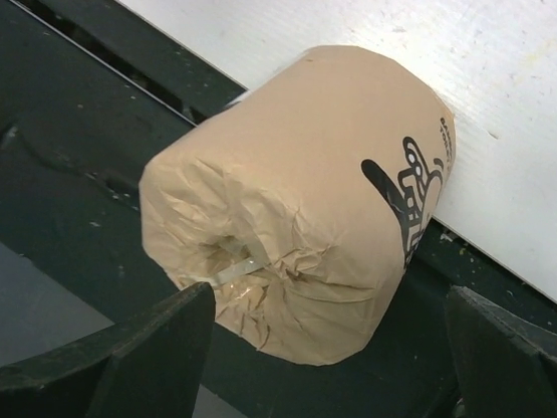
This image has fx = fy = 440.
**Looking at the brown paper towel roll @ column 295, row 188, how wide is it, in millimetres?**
89mm wide.

